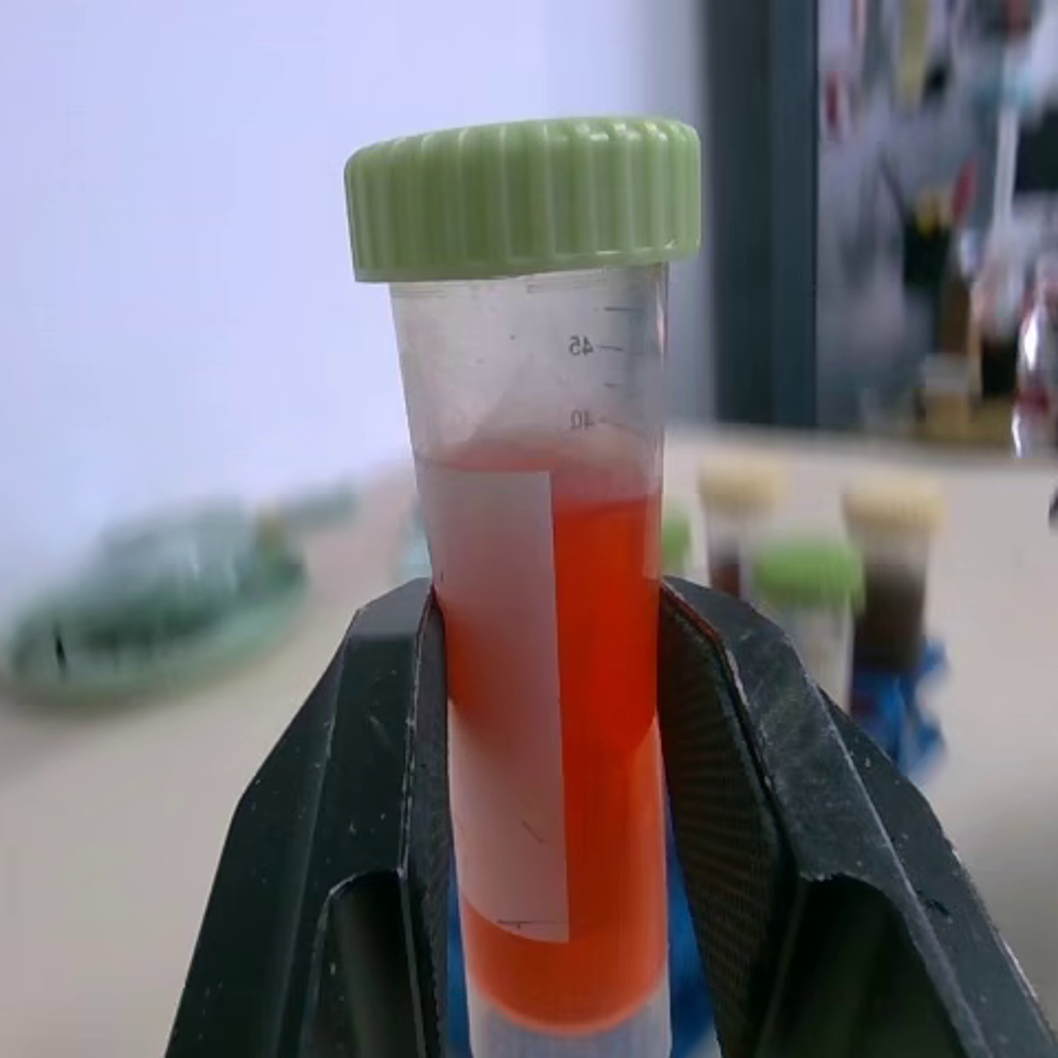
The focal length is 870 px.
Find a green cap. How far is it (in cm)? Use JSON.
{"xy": [571, 192], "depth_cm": 6.9}
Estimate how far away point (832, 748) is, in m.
0.066
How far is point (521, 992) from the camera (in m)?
0.104
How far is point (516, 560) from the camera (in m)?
0.084
